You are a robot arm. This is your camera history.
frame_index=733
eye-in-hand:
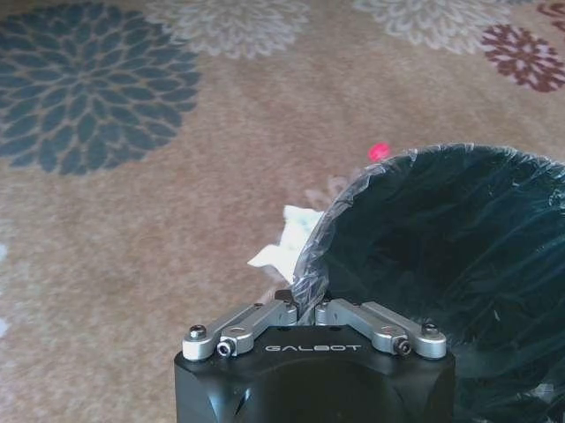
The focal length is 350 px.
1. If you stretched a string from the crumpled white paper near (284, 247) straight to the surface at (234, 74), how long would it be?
0.342 m or so.
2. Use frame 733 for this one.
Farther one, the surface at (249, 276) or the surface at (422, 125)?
The farther one is the surface at (422, 125).
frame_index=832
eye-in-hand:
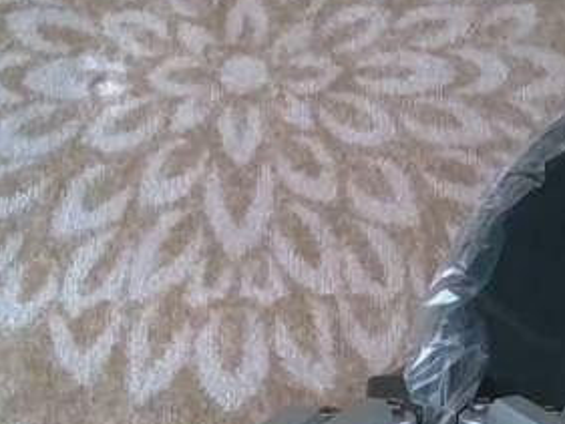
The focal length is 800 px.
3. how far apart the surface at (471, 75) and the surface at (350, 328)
About 0.199 m, straight-line.
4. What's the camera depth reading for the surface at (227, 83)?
0.540 m.
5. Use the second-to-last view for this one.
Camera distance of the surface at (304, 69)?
Roughly 0.667 m from the viewpoint.
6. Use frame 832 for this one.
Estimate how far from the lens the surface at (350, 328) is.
Roughly 0.463 m.
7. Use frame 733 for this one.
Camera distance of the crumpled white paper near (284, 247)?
I'd estimate 0.499 m.
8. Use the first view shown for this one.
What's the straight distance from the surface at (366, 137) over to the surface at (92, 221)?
Somewhere around 0.462 m.
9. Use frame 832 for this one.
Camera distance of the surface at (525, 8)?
It's about 0.558 m away.
